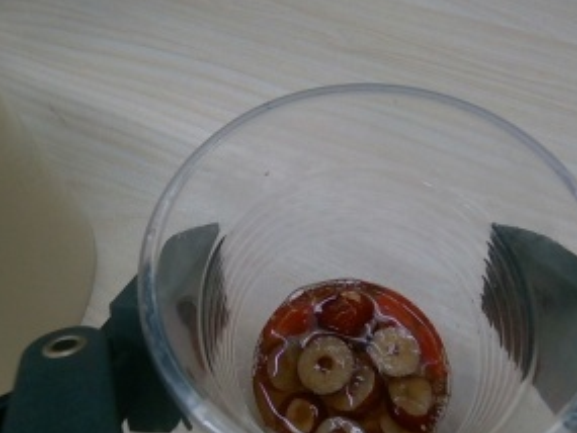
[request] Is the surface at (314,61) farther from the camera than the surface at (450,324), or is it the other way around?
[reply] The surface at (314,61)
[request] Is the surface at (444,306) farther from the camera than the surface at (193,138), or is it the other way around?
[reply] The surface at (193,138)
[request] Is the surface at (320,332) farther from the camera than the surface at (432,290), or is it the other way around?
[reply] The surface at (432,290)
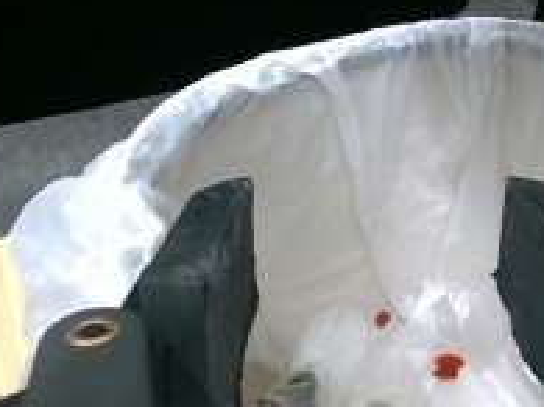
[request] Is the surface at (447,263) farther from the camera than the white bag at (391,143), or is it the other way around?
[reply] The surface at (447,263)
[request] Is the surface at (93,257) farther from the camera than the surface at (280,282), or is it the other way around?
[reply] The surface at (280,282)
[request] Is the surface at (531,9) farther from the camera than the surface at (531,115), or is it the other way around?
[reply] The surface at (531,9)
